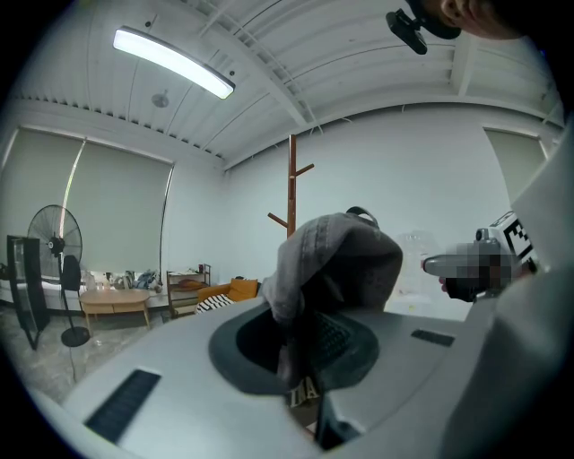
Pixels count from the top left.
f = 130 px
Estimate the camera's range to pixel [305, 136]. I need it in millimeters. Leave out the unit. 1677
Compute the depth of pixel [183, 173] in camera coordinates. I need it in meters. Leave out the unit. 1.941
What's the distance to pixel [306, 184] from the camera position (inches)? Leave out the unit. 62.3
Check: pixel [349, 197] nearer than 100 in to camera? yes
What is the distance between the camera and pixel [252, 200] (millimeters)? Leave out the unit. 2083
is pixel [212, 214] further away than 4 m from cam no
